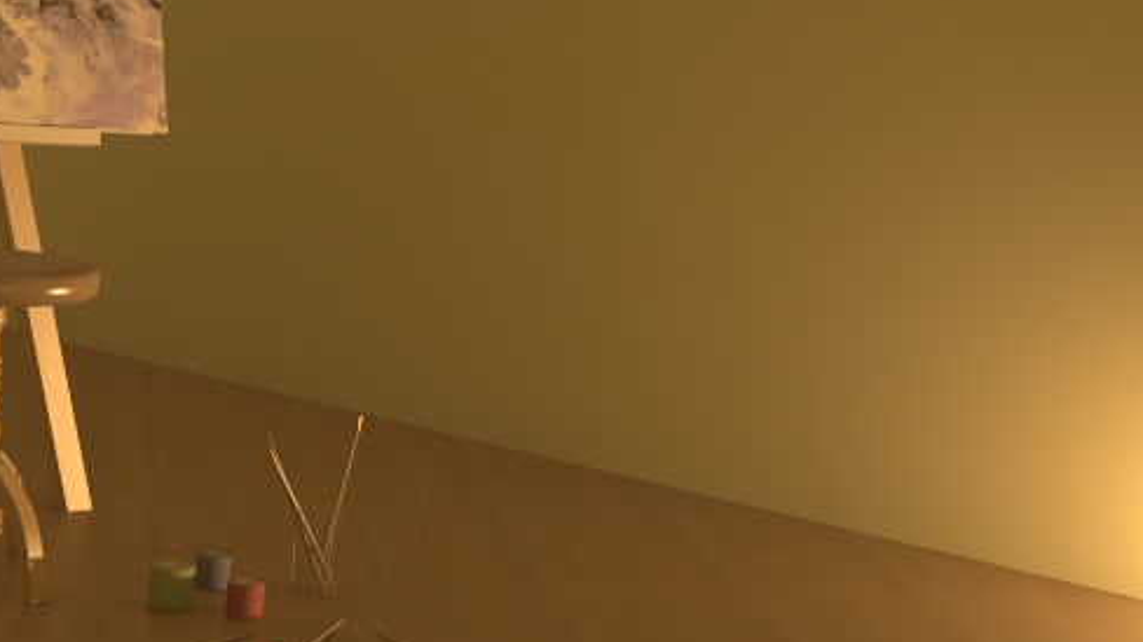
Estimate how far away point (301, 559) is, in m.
3.667
